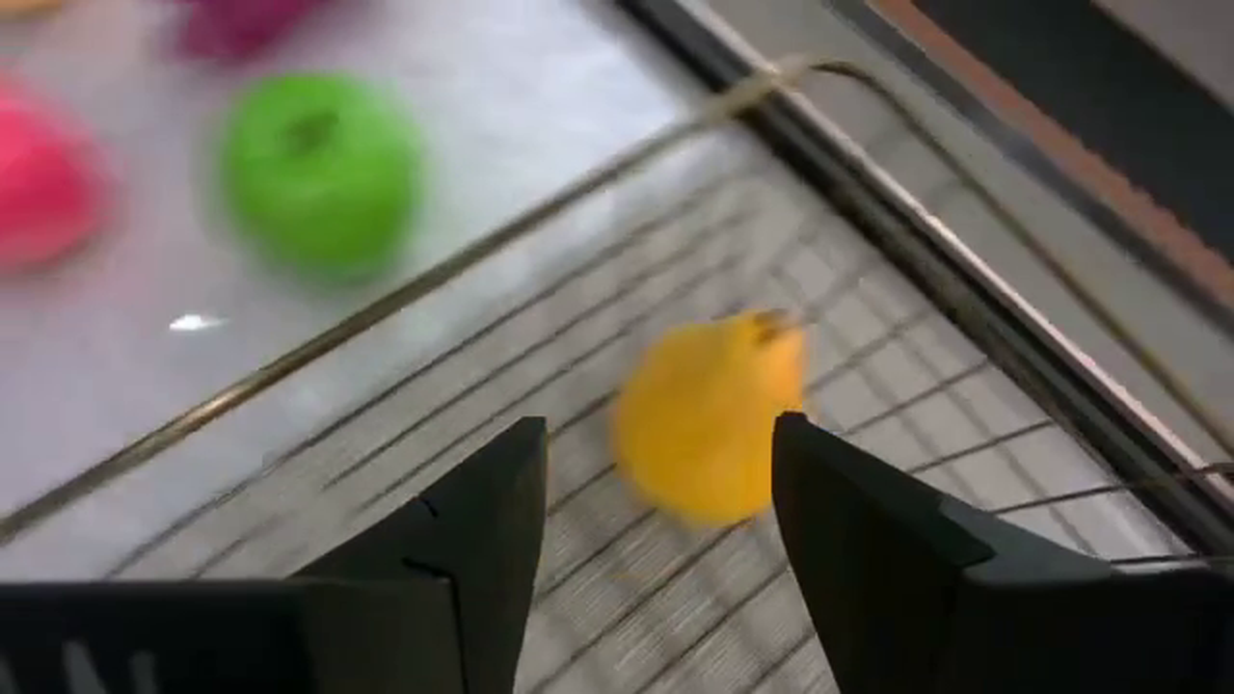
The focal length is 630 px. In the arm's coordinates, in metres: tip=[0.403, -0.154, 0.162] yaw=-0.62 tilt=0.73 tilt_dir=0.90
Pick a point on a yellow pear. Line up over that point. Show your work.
Yellow pear: at (706, 415)
Going straight down, the gripper lands at: (618, 531)
Gap right in the image: about 0.026 m
Gap up in the image: about 0.034 m
Image right, in the arm's axes = (cos(yaw), sin(yaw)) = (cos(-0.62), sin(-0.62)) = (0.814, -0.581)
Image up, in the arm's axes = (-sin(yaw), cos(yaw)) = (0.581, 0.814)
Move = gap right * image right + gap up * image up = 0.026 * (0.814, -0.581) + 0.034 * (0.581, 0.814) = (0.041, 0.013) m
New position = tip + move = (0.403, -0.154) + (0.041, 0.013) = (0.444, -0.141) m
Length of the move = sqrt(0.041^2 + 0.013^2) = 0.043 m
Lined up before moving (within 0.02 m)? 0.043 >= 0.02, so no
